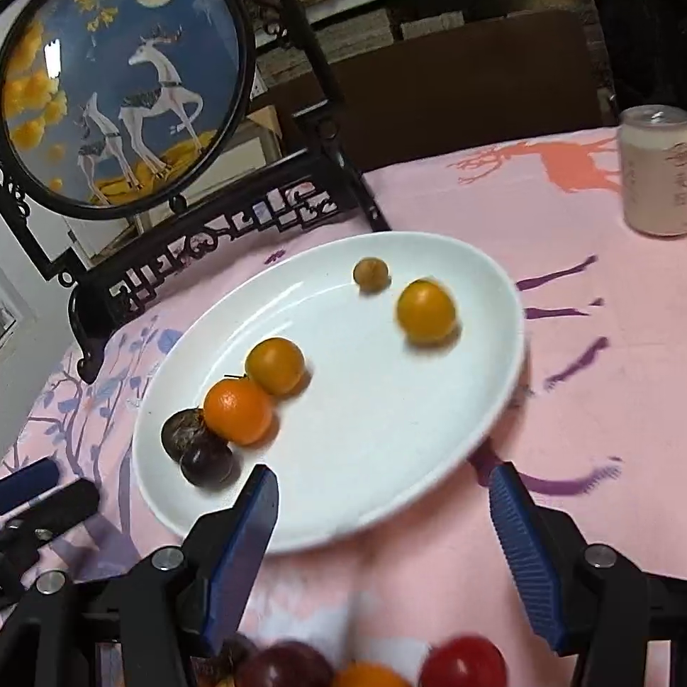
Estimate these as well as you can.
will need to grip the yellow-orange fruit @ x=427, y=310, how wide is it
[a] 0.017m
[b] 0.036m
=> b
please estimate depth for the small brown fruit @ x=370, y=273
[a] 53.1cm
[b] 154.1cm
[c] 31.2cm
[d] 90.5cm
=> c
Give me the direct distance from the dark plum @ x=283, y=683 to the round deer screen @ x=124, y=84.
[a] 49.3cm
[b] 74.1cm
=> a
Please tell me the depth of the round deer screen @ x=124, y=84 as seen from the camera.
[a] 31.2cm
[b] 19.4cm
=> a
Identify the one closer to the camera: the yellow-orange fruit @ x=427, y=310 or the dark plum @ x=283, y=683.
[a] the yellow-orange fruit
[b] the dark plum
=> b
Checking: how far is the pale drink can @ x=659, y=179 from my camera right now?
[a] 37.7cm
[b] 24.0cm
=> b
